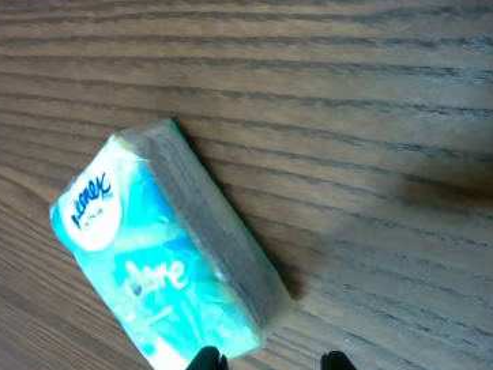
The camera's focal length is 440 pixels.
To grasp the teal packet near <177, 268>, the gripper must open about 3 in.
